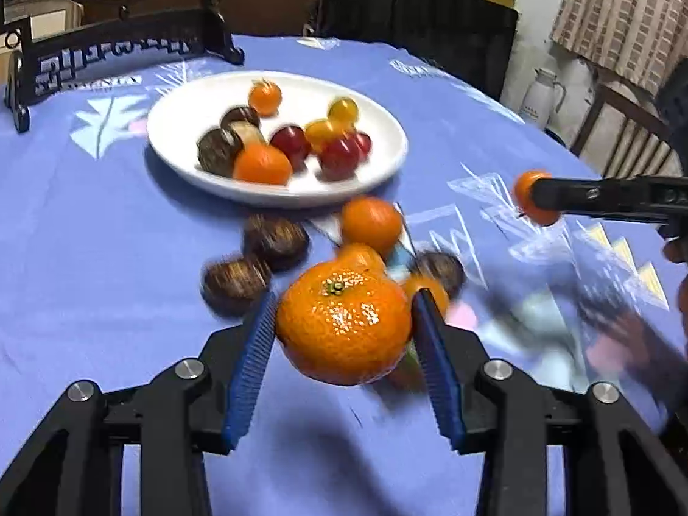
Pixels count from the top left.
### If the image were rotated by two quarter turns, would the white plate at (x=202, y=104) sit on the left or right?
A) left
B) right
B

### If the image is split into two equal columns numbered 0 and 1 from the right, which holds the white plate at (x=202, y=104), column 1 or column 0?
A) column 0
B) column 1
B

